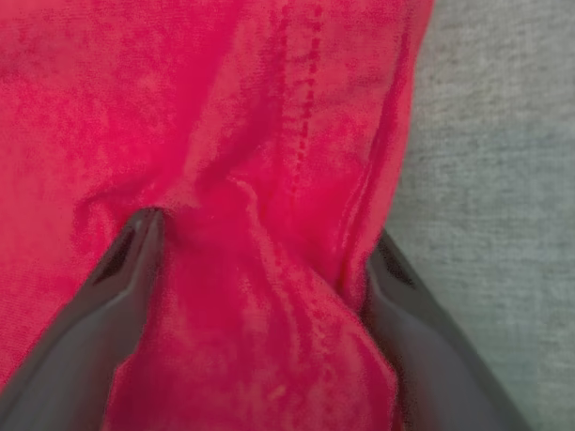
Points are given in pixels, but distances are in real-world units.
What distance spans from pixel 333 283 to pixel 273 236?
0.049ft

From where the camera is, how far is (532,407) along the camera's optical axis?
3.85 inches

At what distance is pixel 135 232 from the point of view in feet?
0.309

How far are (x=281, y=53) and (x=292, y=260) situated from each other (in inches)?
1.59

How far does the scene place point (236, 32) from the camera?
0.280 ft

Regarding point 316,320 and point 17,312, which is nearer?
point 316,320

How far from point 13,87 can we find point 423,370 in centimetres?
10.9

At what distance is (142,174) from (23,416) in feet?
0.183

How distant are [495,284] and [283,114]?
0.052 m

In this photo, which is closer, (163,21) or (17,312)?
(163,21)

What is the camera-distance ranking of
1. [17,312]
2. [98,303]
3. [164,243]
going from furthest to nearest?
[17,312]
[164,243]
[98,303]

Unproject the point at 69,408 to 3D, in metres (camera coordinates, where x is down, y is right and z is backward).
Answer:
(0.028, -0.031, -0.064)

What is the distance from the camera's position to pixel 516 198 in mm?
88

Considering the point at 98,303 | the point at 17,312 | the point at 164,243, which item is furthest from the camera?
the point at 17,312

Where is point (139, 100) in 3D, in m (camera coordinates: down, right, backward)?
(-0.025, -0.033, -0.098)

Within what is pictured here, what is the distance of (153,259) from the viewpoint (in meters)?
0.093

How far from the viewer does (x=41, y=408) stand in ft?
0.201

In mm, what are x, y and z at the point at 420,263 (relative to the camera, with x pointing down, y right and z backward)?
(9, 26, -96)

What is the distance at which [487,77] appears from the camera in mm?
84

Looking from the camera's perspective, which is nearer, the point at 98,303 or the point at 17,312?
the point at 98,303

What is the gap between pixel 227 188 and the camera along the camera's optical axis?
0.314ft

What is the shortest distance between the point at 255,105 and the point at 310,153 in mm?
14

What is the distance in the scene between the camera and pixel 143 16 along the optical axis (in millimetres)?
90
